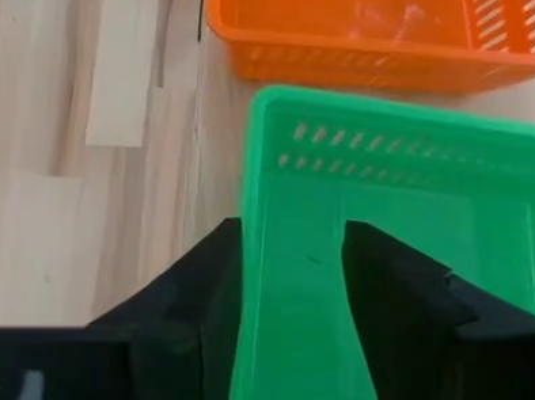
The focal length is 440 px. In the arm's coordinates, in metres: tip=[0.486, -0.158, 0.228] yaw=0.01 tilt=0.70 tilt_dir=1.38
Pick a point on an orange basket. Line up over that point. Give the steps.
Orange basket: at (399, 0)
Where the gripper would land: (221, 281)
Gap right in the image ≈ 0.141 m
Gap up in the image ≈ 0.230 m
Image right, in the arm's axes = (cos(yaw), sin(yaw)) = (cos(0.01), sin(0.01)) = (1.000, 0.010)
Image up, in the arm's axes = (-sin(yaw), cos(yaw)) = (-0.010, 1.000)
Move = gap right × image right + gap up × image up = 0.141 × (1.000, 0.010) + 0.230 × (-0.010, 1.000) = (0.139, 0.231) m
Goal = tip + move = (0.486, -0.158) + (0.139, 0.231) = (0.625, 0.073) m
Distance to move = √(0.139² + 0.231²) = 0.270 m
Lined up already (within 0.02 m)? 0.270 ≥ 0.02, so no
